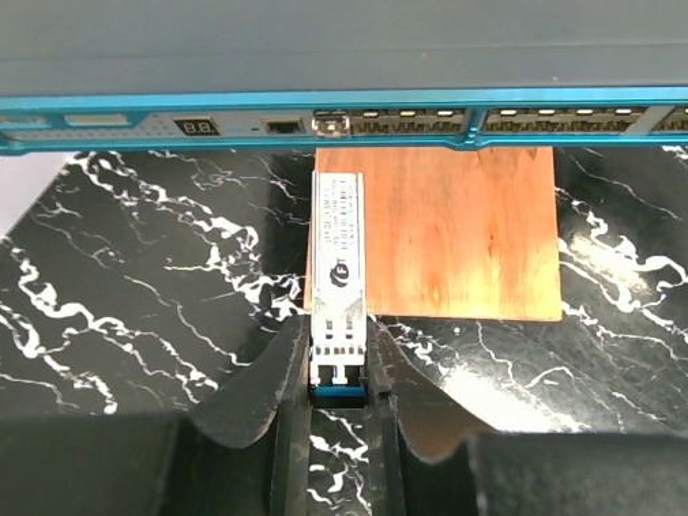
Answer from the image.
Which of the two, the surface at (621, 360) or the surface at (71, 496), is further from the camera?
Answer: The surface at (621, 360).
Find the real distance, not the image one, between the surface at (278, 353) and the surface at (544, 463). No need to be exact. Don't use digits.
Answer: Eight centimetres.
Camera distance of the surface at (327, 71)? No need to be exact. Don't use digits.
Answer: Nineteen centimetres.
Can you tell how far the surface at (387, 34) is from the camera? No need to be exact. Don't use digits.
Answer: Nineteen centimetres.
Any idea how far the surface at (387, 34) is from the surface at (98, 25)? No need to be exact. Don't use digits.
Answer: Eleven centimetres.
Depth reading at the surface at (98, 25)? No need to be exact. Don't use digits.
Answer: Twenty centimetres.
How far from the camera would you say the surface at (544, 463) is? No need to be exact. Don't use digits.
Answer: Three centimetres.
How far does the camera sit from the surface at (278, 353)? No need to be exact. Don't use digits.
Answer: Eleven centimetres.
